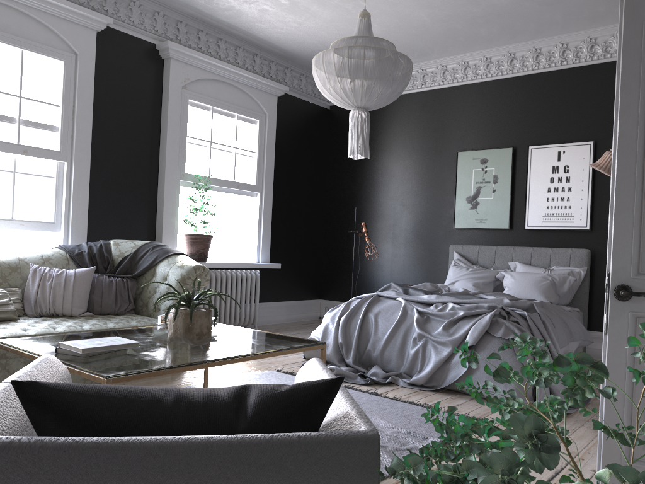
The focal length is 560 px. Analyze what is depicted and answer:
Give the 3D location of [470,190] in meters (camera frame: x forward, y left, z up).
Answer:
(7.59, -2.01, 0.86)

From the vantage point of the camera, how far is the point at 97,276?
5093 mm

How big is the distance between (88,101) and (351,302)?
11.3 ft

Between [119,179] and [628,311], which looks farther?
[119,179]

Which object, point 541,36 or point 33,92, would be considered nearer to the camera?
point 33,92

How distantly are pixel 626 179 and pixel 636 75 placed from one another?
0.48 m

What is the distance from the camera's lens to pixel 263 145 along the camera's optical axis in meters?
7.90

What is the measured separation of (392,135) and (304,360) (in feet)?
13.7

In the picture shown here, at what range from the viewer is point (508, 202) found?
726cm

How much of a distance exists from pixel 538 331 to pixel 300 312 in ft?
15.2

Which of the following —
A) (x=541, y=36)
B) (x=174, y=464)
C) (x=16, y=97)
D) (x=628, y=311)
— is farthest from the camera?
(x=541, y=36)

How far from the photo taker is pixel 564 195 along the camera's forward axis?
6.83 meters

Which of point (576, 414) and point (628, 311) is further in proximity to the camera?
point (576, 414)

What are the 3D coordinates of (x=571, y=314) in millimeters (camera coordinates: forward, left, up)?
(5856, -2612, -646)

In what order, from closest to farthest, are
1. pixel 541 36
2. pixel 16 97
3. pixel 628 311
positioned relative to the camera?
1. pixel 628 311
2. pixel 16 97
3. pixel 541 36

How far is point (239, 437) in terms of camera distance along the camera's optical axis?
3.04 ft

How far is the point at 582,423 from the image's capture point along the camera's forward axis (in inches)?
154

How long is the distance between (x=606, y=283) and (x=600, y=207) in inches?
177

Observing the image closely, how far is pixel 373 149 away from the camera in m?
8.65

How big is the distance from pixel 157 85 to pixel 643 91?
5.47 m

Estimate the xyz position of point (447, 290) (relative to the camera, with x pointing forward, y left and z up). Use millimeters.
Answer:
(6330, -1417, -420)

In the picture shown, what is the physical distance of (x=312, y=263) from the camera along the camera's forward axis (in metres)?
9.01

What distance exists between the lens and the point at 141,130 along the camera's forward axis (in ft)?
21.3
